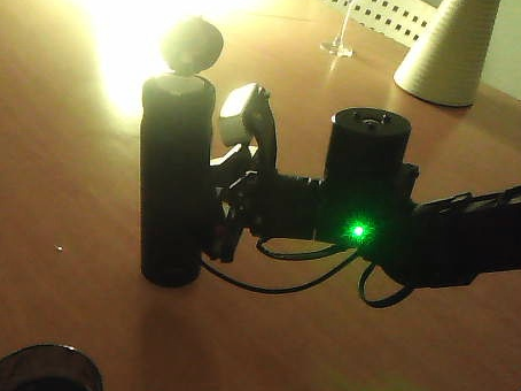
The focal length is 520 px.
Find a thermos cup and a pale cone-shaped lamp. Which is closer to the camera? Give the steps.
Thermos cup: at (176, 182), depth: about 46.5 cm
Pale cone-shaped lamp: at (452, 48), depth: about 98.9 cm
Depths: 46.5 < 98.9
Closer to the camera: thermos cup
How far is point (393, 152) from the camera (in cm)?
40.7
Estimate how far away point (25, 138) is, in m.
0.743
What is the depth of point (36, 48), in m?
0.962
